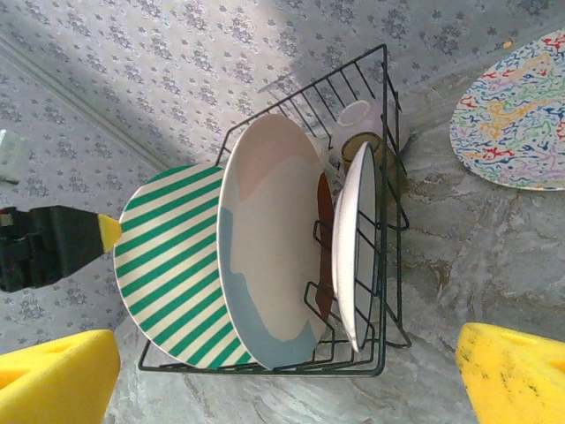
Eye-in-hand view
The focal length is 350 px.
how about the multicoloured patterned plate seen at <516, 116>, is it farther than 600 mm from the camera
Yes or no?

No

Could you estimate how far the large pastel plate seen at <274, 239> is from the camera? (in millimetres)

About 327 mm from the camera.

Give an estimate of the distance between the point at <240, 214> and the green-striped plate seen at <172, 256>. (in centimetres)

Straight line: 14.3 cm.

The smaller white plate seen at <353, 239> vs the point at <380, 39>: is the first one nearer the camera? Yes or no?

Yes

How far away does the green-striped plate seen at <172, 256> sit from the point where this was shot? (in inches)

15.0 in from the camera.

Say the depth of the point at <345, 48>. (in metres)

Looks like 0.596 m.

